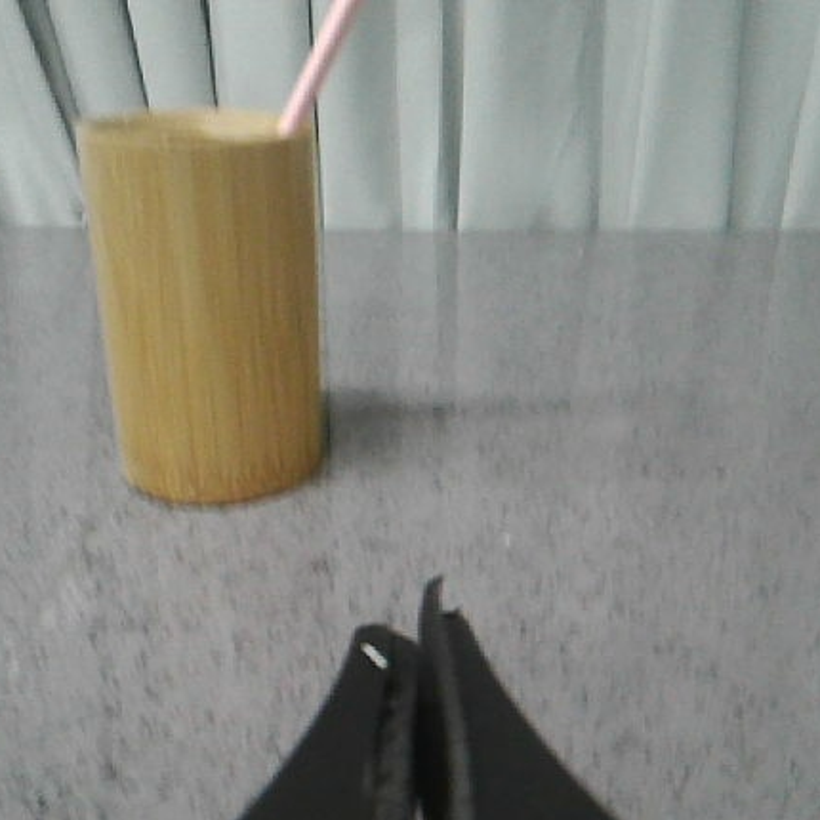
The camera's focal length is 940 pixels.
Q1. Should you shift left or right to be lined up with the holder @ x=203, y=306?
A1. Horizontally, the holder is offset from the gripper to the left.

Q2. Please state the horizontal and vertical adjustment that aligns the gripper's axis with the chopstick.
A2. Centering the claw on the chopstick means moving it 1.2 inches left and 3.0 inches up.

Q3. Along the line the hand is pointing, how far ahead of the fingertips does the chopstick lie?
A3. The remaining forward travel before the fingers are even with the chopstick is 9.9 inches.

Q4. Distance the end effector must still advance to draw level with the holder?
A4. Projected onto the approach axis, the distance from the fingertips to the holder comes to 8.5 inches.

